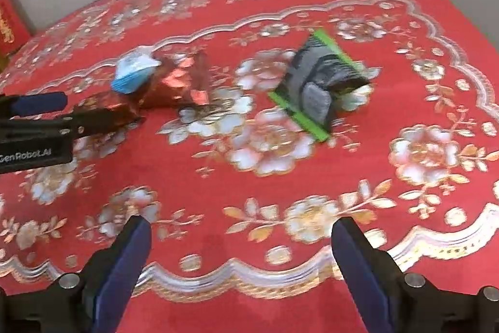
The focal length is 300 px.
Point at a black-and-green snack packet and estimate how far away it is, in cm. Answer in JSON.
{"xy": [321, 73], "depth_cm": 18.2}
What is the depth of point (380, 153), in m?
0.172
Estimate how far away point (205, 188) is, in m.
0.192
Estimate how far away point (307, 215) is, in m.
0.162
